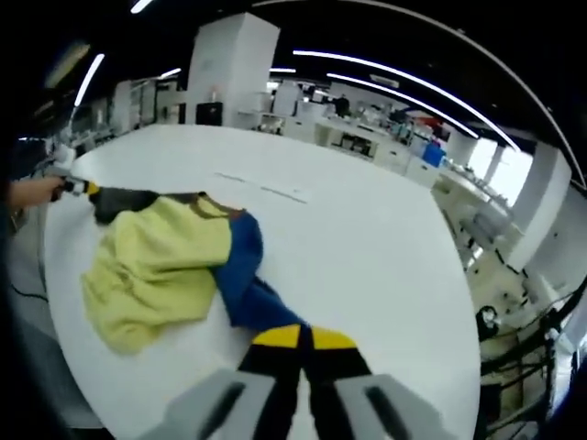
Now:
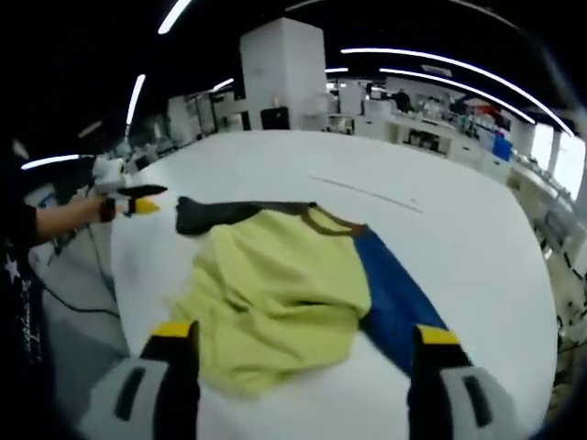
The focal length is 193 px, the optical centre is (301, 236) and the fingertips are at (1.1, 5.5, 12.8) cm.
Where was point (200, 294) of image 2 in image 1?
[101, 269]
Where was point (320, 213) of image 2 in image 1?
[207, 201]
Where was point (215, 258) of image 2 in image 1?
[114, 238]
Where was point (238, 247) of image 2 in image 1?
[135, 228]
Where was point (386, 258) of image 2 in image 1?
[255, 237]
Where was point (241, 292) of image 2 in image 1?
[124, 263]
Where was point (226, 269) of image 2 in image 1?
[118, 246]
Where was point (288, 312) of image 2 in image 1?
[158, 277]
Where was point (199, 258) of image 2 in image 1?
[106, 240]
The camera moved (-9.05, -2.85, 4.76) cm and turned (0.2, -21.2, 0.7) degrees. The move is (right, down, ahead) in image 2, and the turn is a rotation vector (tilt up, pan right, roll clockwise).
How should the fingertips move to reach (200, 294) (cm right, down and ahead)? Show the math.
In image 1: (101, 269)
Lens distortion: too large to triangulate
Depth ≈ 24.8 cm
Right of the camera ≈ -15.0 cm
Down from the camera ≈ 8.6 cm
Offset = (right, down, depth) - fingertips = (-15.0, 8.6, 24.8) - (1.1, 5.5, 12.8) = (-16.1, 3.1, 12.0) cm
If I closed now, would that point be between the fingertips? no
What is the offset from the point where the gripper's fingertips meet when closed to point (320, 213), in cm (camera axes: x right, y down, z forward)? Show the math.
In image 1: (207, 201)
Lens distortion: too large to triangulate
Depth ≈ 37.4 cm
Right of the camera ≈ 3.7 cm
Down from the camera ≈ -4.7 cm
Offset = (right, down, depth) - fingertips = (3.7, -4.7, 37.4) - (1.1, 5.5, 12.8) = (2.6, -10.2, 24.6) cm
If I closed now, would that point be between the fingertips? no
